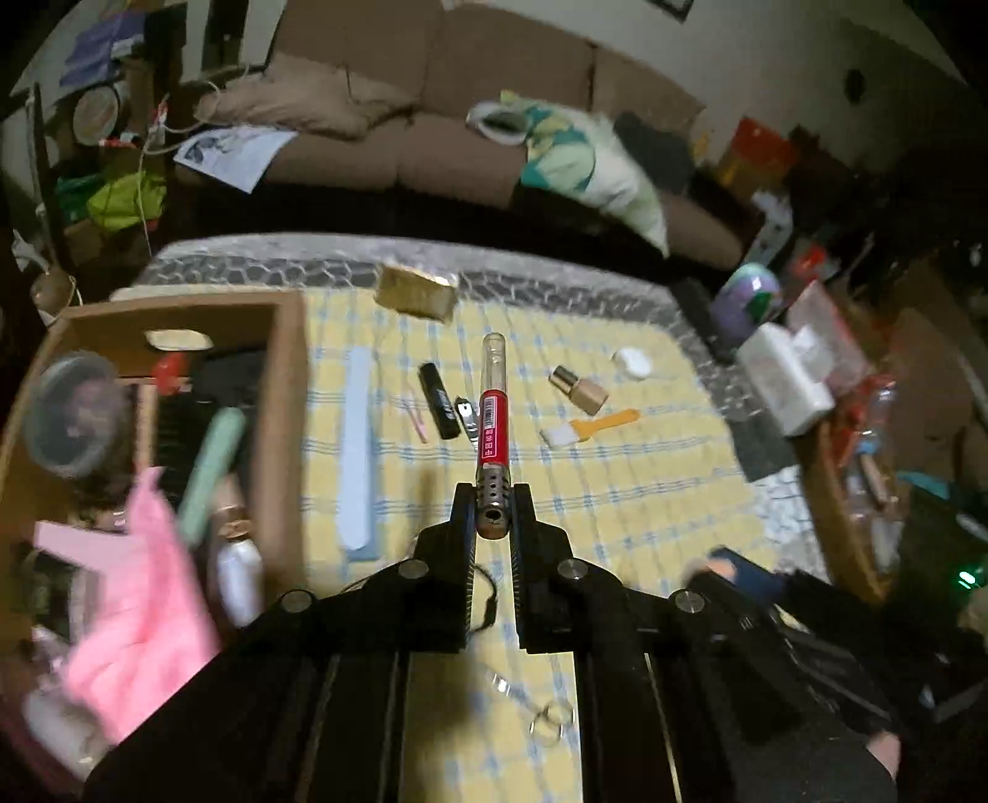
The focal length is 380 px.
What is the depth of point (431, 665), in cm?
19.4
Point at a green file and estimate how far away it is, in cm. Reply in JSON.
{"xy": [213, 470], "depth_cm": 17.9}
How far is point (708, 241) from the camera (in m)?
1.097
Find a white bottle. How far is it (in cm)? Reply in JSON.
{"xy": [238, 575], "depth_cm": 15.4}
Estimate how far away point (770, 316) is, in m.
0.540
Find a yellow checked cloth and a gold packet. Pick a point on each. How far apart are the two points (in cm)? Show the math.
Yellow checked cloth: at (618, 470), depth ≈ 33.3 cm
Gold packet: at (417, 291), depth ≈ 34.9 cm
Gap across the image ≈ 25.1 cm
Depth gap = 34.9 − 33.3 = 1.6 cm
Total distance = √(gap across the image² + depth gap²) = √(25.1² + 1.6²) = 25.2 cm
